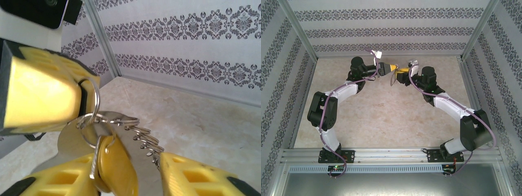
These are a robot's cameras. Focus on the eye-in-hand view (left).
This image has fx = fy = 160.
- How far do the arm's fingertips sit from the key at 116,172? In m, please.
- That's about 0.016 m.
